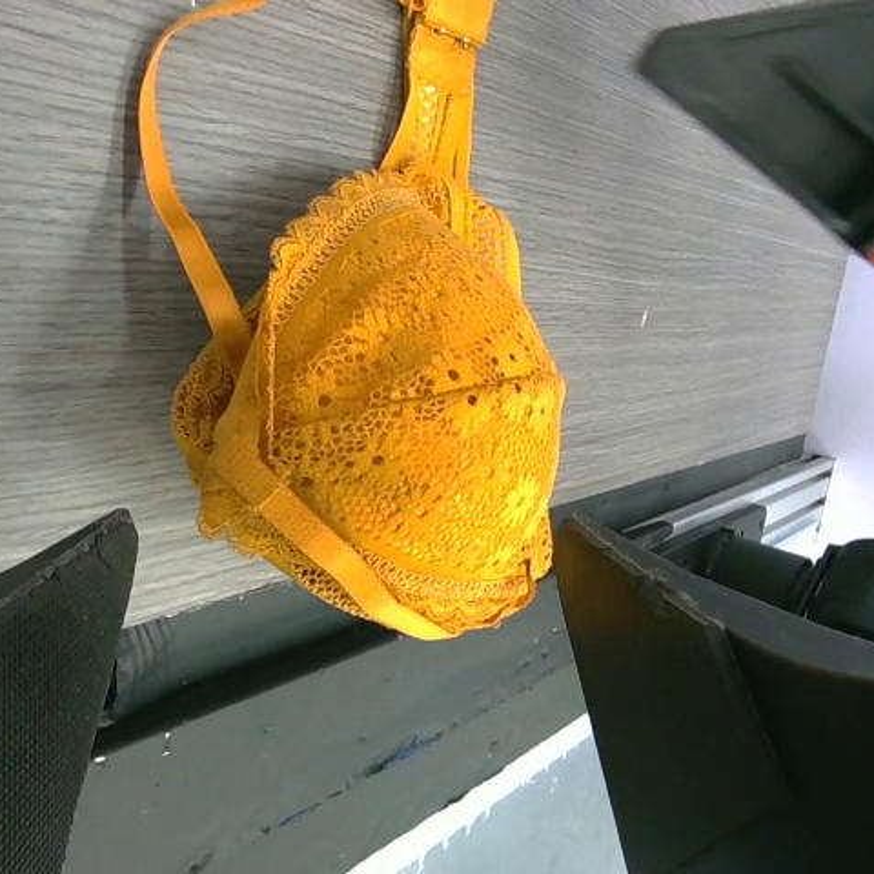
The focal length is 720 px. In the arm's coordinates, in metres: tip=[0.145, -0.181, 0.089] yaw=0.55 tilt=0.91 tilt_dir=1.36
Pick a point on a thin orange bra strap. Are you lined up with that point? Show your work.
Thin orange bra strap: pixel (223, 310)
Where the gripper would land if lowered straight down: (295, 504)
Gap right in the image ≈ 0.003 m
Gap up in the image ≈ 0.041 m
Image right, in the arm's axes = (cos(yaw), sin(yaw)) = (cos(0.55), sin(0.55)) = (0.853, 0.523)
Image up, in the arm's axes = (-sin(yaw), cos(yaw)) = (-0.523, 0.853)
Move = gap right · image right + gap up · image up = 0.003 · (0.853, 0.523) + 0.041 · (-0.523, 0.853) = (-0.019, 0.037) m
New position = tip + move = (0.145, -0.181) + (-0.019, 0.037) = (0.126, -0.144) m
Distance to move = √((-0.019)² + 0.037²) = 0.042 m
Lined up (within 0.02 m)? 0.042 ≥ 0.02, so no
